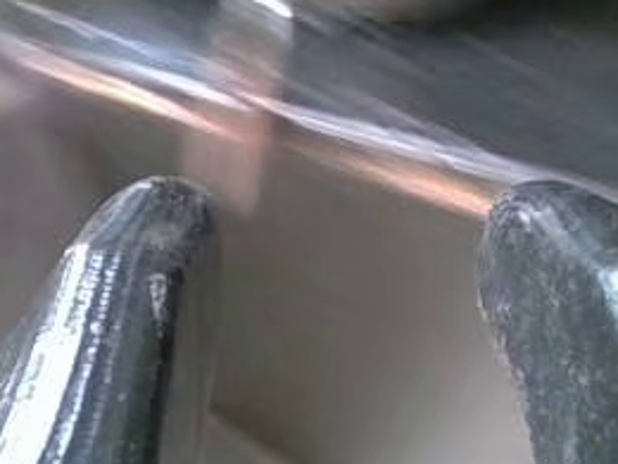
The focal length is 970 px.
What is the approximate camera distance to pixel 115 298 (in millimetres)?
71

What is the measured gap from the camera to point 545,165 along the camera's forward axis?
0.232 metres

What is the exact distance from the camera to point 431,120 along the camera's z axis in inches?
10.38

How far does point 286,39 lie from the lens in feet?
1.063

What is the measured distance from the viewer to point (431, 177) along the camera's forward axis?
0.256 metres

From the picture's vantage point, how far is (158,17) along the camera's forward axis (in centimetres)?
37.3

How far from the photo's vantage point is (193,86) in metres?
0.319

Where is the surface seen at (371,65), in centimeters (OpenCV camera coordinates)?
(2.0, -5.3, 29.5)

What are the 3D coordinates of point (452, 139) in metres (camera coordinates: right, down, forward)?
(0.038, -0.025, 0.254)

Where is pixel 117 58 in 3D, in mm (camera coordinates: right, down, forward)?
(-74, -67, 359)

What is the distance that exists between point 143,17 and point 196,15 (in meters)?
0.029

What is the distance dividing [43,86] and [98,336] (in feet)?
1.166

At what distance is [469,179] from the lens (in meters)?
0.246

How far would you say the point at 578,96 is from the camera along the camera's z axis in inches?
9.83
